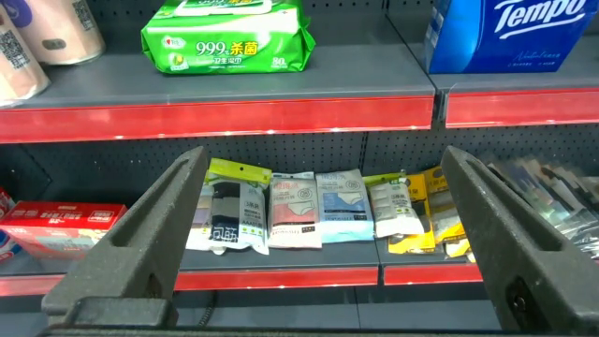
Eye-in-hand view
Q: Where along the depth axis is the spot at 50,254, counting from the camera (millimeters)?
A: 686 mm
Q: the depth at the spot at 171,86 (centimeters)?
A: 38.0 cm
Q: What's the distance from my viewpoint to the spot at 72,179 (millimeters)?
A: 830 mm
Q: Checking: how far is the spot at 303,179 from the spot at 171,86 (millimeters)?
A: 467 mm
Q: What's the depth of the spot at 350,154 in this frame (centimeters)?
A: 79.8 cm
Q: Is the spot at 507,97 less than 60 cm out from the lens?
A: yep
